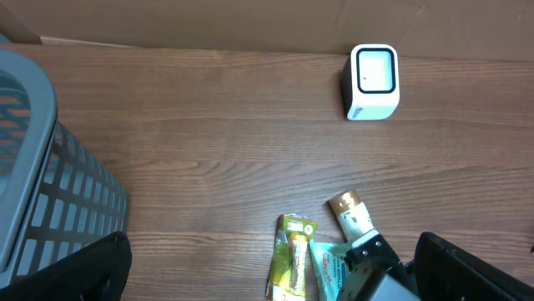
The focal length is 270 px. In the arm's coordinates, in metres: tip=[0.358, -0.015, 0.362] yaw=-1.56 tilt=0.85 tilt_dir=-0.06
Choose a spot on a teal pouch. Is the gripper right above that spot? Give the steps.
Teal pouch: at (324, 269)
Going straight down, the gripper lands at: (250, 258)
Error right in the image: about 0.113 m
Error up in the image: about -0.015 m
Image right, in the arm's axes = (cos(yaw), sin(yaw)) = (cos(-1.56), sin(-1.56)) = (0.011, -1.000)
Image up, in the arm's axes = (-sin(yaw), cos(yaw)) = (1.000, 0.011)
Move = error right * image right + error up * image up = 0.113 * (0.011, -1.000) + (-0.015) * (1.000, 0.011) = (-0.014, -0.113) m
New position = tip + move = (0.358, -0.015) + (-0.014, -0.113) = (0.344, -0.128) m
Length of the move = sqrt((-0.014)^2 + (-0.113)^2) = 0.114 m
Lined up (within 0.02 m)? 0.114 >= 0.02, so no
